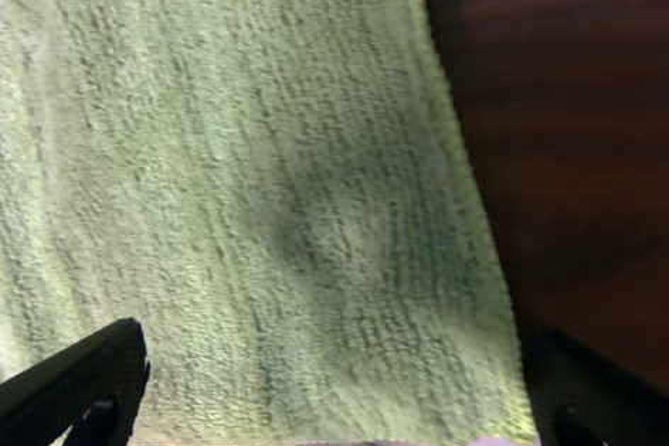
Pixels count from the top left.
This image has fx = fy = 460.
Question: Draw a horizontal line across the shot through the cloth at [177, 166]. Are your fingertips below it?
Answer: yes

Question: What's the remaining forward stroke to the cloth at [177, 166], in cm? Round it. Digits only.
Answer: 5

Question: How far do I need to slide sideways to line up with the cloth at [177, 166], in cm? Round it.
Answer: left: 4

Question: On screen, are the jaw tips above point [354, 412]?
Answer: yes

